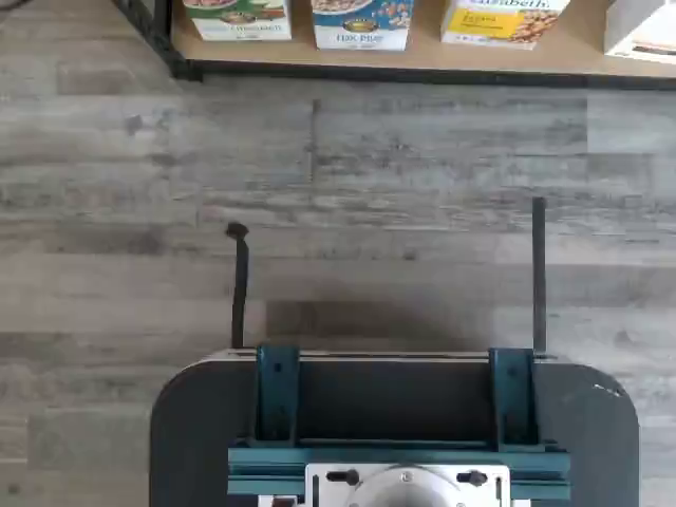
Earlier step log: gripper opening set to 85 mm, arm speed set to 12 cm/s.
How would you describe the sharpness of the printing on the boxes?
Soft and slightly blurry
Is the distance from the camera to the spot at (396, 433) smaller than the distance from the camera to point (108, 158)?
yes
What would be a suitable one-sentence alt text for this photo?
A robot gripper points across a grey wood-look floor toward a shelf holding several food boxes.
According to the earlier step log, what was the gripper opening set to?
85 mm
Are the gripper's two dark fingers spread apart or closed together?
Spread apart (open)
